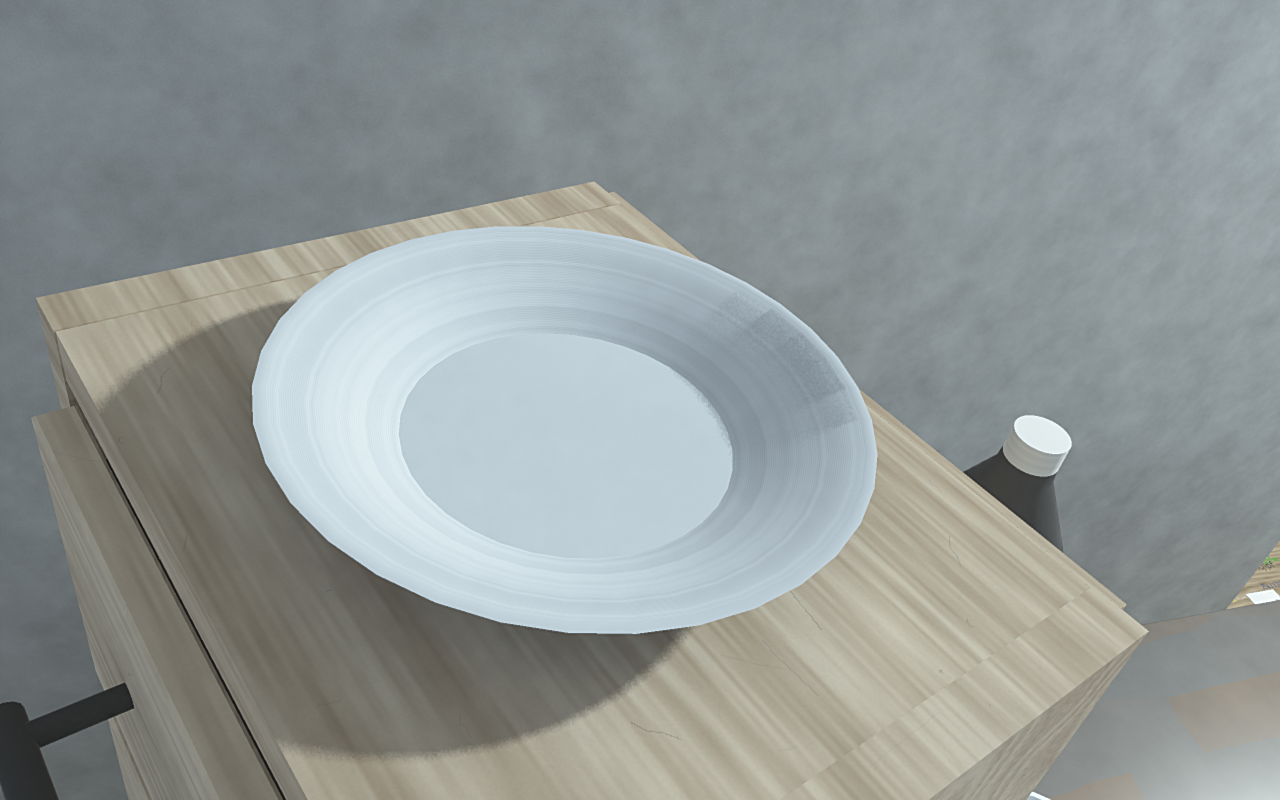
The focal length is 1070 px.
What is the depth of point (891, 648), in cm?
26.0
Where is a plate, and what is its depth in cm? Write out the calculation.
Location: (564, 429)
Edges: (253, 381), (874, 478)
Apparent span = √((874 − 253)² + (478 − 381)²) = 629 px
Real span ≈ 15.9 cm
Distance from the camera = focal length × real span ÷ apparent span = 1070 × 15.9 ÷ 629 = 27.0 cm
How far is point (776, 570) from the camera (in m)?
0.248
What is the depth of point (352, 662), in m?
0.232
